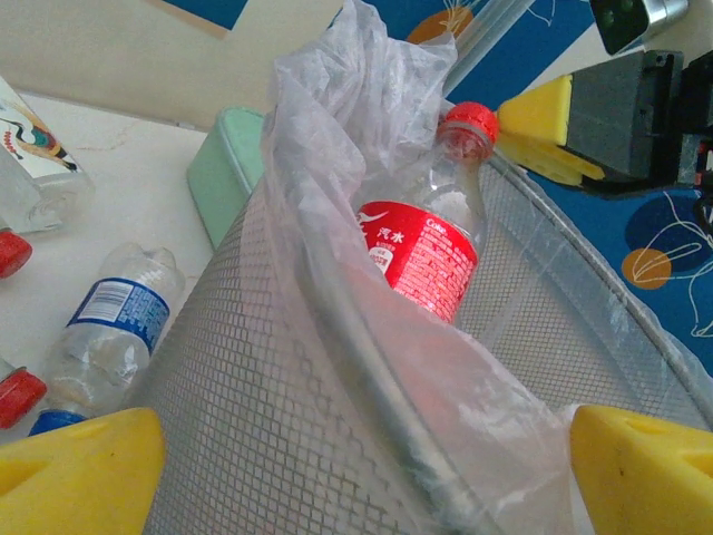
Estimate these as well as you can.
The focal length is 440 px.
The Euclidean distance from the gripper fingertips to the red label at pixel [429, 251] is 10.0 cm.
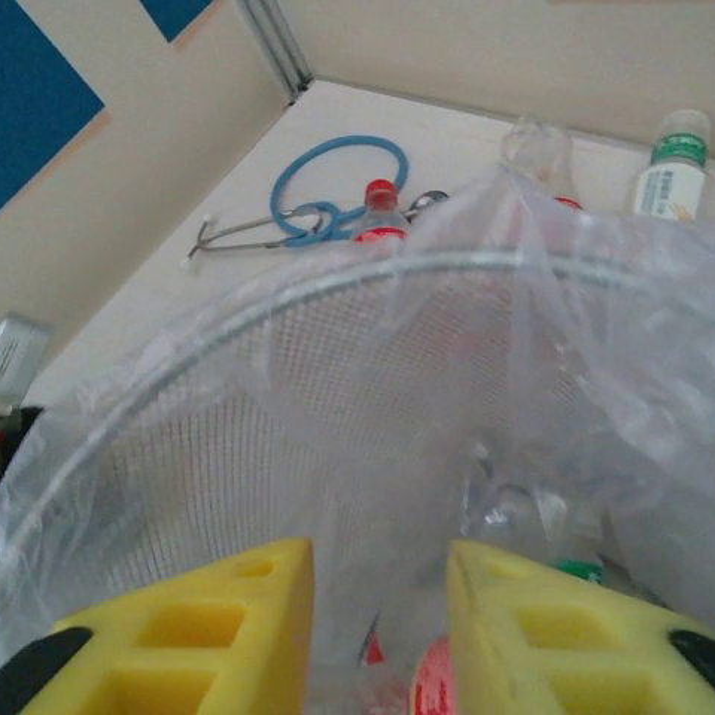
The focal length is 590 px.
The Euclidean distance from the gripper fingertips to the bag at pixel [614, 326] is 9.7 cm.
